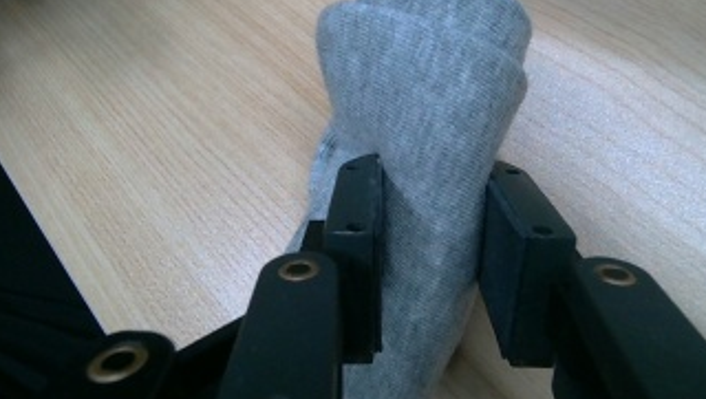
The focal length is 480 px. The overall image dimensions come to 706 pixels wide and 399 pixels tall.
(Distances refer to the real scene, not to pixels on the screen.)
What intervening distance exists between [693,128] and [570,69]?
34mm

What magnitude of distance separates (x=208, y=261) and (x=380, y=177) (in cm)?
7.8

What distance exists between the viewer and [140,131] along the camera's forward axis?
17.3 centimetres

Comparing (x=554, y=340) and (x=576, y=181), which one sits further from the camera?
(x=576, y=181)

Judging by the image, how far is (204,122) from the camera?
164 mm

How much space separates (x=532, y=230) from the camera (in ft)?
0.228

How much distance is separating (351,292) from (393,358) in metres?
0.022

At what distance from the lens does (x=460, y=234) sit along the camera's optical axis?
0.276ft

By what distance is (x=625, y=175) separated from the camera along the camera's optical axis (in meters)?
0.113

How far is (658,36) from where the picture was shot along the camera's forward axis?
0.120 m

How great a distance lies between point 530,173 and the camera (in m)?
0.121

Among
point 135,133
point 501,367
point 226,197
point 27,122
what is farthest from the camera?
point 27,122

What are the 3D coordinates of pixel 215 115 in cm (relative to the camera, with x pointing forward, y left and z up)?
(16.4, 4.6, 2.8)

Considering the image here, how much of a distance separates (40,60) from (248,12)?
0.096 m

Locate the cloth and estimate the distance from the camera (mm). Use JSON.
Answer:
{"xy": [431, 49], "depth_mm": 78}

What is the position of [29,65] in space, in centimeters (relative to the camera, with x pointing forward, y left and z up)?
(20.7, 13.4, 5.6)

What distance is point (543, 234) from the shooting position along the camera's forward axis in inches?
2.68

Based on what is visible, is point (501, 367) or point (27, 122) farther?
point (27, 122)
